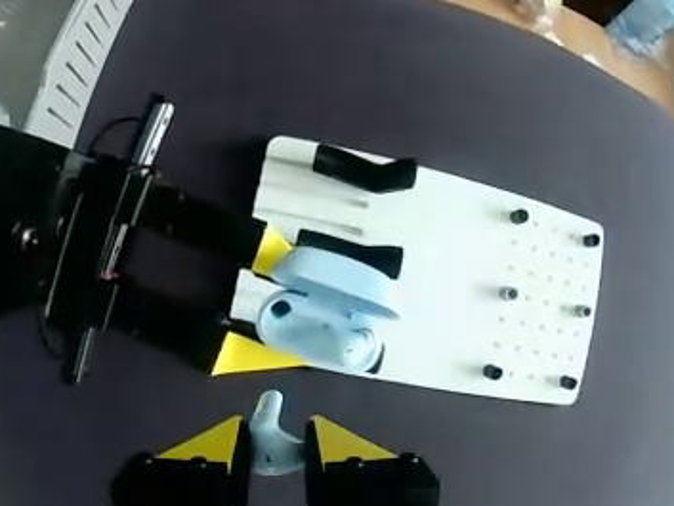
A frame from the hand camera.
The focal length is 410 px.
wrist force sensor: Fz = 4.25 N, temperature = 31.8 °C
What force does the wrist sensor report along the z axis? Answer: The wrist sensor reports a z-axis force of 4.25 N.
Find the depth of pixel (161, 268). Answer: approx. 10.9 inches
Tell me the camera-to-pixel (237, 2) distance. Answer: approx. 12.1 inches
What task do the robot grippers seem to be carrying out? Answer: Putting an earbud into its case
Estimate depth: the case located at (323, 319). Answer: approx. 5.9 inches
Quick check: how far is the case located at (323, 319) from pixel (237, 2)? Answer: approx. 12.2 inches
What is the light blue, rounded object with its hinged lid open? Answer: An earbud charging case
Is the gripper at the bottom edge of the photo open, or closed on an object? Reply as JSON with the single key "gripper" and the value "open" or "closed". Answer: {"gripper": "closed"}
